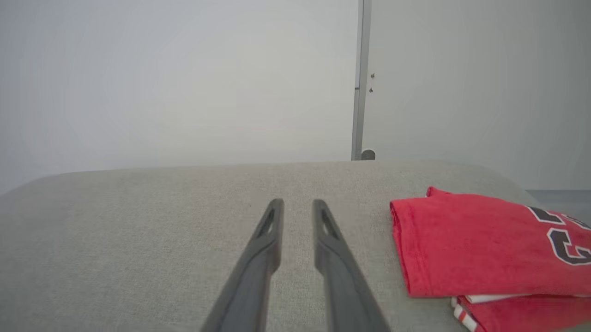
- i need the depth for the point at (x=165, y=204)
- 14.1 inches
- Are the camera and the garment at (x=471, y=245) separated by more than 4.7 inches?
- yes
- Let me know the depth of the point at (x=129, y=263).
- 10.5 inches
- Checking: how far is the point at (x=364, y=110) from my camera right now?
- 27.8 inches
- How much more distant than the point at (x=379, y=19) is the point at (x=91, y=135)?
- 4.1 inches
